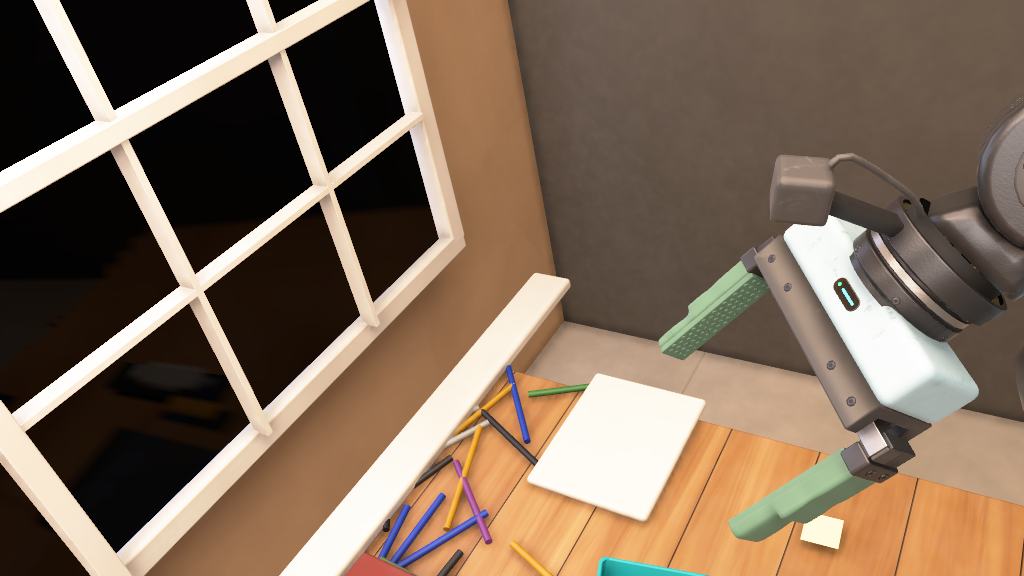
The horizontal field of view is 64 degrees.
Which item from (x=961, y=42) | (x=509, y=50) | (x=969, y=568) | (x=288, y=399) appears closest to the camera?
(x=969, y=568)

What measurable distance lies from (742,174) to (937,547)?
3.930 feet

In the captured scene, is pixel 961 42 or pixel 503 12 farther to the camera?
pixel 503 12

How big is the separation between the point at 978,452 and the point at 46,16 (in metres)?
2.202

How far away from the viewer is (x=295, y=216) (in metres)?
1.370

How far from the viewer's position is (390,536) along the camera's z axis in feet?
4.180

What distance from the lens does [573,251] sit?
258.7cm

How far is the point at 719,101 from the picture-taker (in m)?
2.028

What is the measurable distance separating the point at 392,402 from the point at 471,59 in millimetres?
892

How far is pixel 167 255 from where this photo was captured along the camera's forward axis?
1201 mm

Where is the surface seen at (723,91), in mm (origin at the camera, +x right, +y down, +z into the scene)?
(522, -485, 2007)

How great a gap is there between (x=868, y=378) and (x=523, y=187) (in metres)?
2.073

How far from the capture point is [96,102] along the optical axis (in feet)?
3.448

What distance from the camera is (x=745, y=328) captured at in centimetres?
241.7

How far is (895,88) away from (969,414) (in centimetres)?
94.9

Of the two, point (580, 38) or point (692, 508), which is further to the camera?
point (580, 38)

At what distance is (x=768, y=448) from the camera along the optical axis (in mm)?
1298

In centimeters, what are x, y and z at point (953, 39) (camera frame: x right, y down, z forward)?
(91.3, -51.4, 168.2)

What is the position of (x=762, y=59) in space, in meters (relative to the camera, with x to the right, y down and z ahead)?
(0.588, -0.537, 1.910)

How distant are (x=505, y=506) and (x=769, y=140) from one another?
3.967ft

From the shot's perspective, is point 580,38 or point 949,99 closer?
point 949,99

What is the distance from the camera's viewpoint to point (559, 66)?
86.81 inches

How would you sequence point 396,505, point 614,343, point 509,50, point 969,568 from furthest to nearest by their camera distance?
point 614,343 → point 509,50 → point 396,505 → point 969,568
